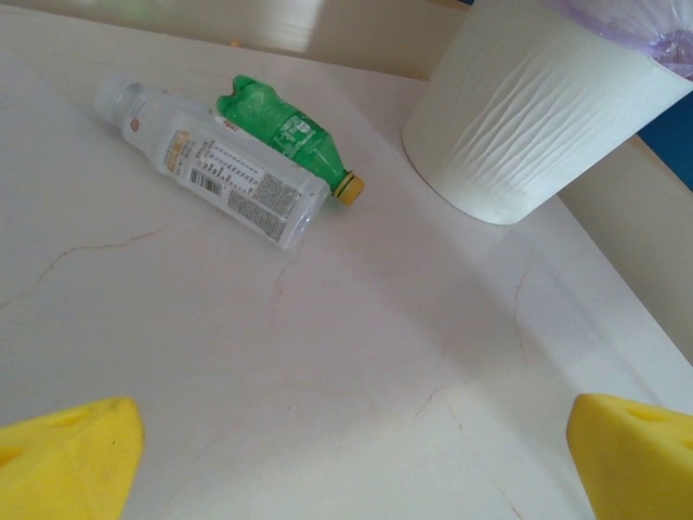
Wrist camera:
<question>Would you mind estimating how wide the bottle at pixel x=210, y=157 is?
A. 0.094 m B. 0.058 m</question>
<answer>B</answer>
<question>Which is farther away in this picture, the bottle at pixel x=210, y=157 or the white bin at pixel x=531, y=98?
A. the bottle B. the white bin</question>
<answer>B</answer>
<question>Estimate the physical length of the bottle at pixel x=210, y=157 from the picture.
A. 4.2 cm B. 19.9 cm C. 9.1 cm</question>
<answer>B</answer>
